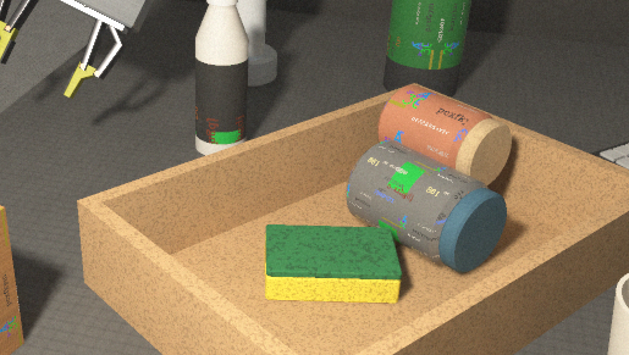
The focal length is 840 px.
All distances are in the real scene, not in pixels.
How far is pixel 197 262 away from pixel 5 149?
285mm

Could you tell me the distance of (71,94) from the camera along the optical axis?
2.533 feet

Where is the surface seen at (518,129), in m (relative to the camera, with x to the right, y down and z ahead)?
(0.180, -0.042, 0.762)

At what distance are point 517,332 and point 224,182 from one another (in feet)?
0.844

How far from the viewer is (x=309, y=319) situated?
61.9 centimetres

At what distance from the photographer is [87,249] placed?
0.619 meters

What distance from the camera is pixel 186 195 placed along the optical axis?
2.182ft

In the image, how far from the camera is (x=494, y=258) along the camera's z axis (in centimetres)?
70.9

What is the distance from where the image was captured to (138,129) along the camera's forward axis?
884 millimetres

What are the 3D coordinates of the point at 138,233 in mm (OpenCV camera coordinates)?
(-122, 39, 573)

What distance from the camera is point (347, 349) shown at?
23.33 inches

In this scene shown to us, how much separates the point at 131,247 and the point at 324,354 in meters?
0.154

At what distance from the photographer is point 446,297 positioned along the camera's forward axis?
656mm
